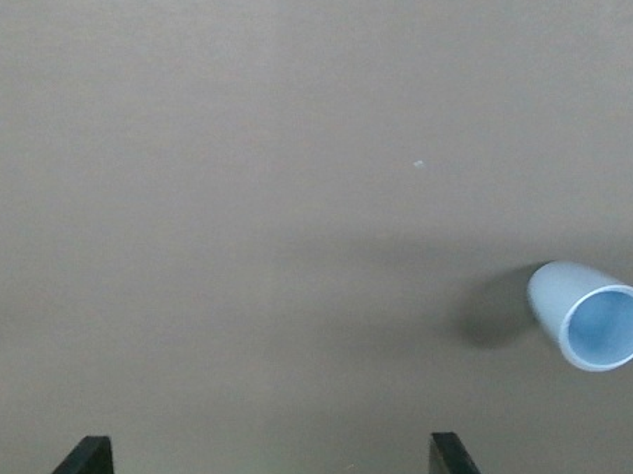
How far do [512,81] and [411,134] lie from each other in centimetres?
10.1

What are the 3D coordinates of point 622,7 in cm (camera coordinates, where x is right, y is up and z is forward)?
(27.0, 20.2, 48.9)

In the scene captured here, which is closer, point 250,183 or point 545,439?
point 250,183

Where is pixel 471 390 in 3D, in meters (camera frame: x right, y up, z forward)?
(0.170, -0.169, 0.588)

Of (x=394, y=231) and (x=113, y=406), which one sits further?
(x=113, y=406)

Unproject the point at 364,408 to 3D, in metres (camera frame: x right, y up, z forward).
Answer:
(0.052, -0.190, 0.589)

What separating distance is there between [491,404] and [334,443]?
18.0 cm

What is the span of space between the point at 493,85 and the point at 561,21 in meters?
0.077

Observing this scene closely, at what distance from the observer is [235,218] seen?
52.5 cm

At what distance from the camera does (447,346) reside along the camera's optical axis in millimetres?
573

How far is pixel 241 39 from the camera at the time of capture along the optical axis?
1.582 feet

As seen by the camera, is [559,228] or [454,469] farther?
[559,228]

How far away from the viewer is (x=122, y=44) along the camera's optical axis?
0.479m

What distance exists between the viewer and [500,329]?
22.43 inches

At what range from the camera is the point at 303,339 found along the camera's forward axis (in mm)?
562

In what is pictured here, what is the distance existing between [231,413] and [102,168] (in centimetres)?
28.9

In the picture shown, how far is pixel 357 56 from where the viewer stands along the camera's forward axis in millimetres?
490

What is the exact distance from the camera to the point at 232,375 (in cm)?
57.1

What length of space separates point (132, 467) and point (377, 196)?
1.348 ft

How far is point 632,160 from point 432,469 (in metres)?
0.488

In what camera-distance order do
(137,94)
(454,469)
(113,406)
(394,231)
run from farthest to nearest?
(113,406), (394,231), (137,94), (454,469)

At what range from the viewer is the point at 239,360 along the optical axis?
0.566 m

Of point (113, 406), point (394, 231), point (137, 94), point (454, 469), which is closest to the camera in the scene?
point (454, 469)
